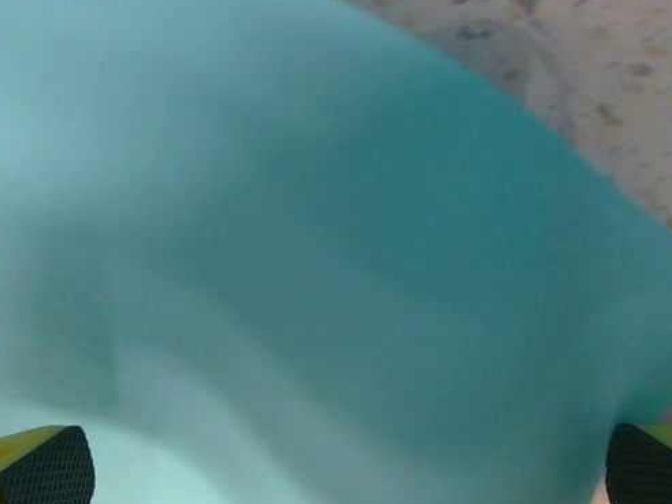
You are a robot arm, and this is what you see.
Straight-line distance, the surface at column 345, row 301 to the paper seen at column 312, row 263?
That's roughly 0.009 m.
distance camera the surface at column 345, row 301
Somewhere near 0.094 m.
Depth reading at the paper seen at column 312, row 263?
Maybe 0.093 m.
